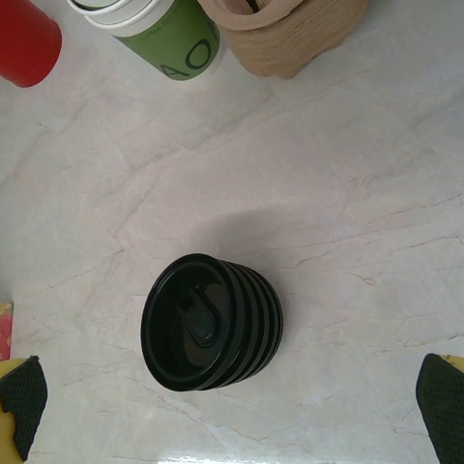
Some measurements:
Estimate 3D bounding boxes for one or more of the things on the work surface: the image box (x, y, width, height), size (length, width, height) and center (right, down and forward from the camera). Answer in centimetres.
1. black cup lid: [141, 254, 96, 137]; [8.4, 7.7, 8.1]; [-2.1, 6.3, 28.0] cm

